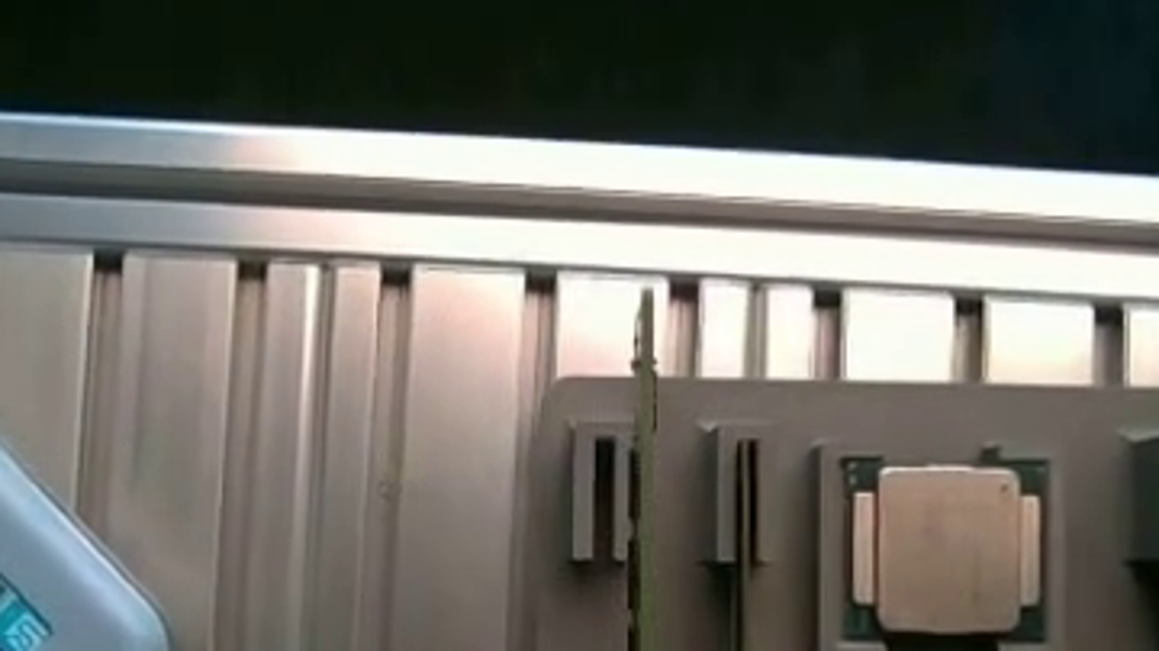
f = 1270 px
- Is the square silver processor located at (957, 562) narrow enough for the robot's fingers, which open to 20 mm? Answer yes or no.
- No
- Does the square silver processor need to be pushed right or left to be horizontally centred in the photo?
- Left
